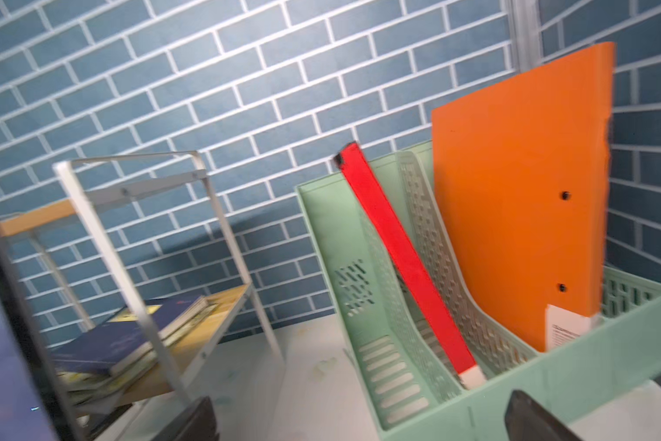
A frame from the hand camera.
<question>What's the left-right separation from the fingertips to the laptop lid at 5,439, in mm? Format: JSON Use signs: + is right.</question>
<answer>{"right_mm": -166}</answer>
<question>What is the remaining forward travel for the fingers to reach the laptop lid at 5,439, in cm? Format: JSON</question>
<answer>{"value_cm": 2.2}</answer>
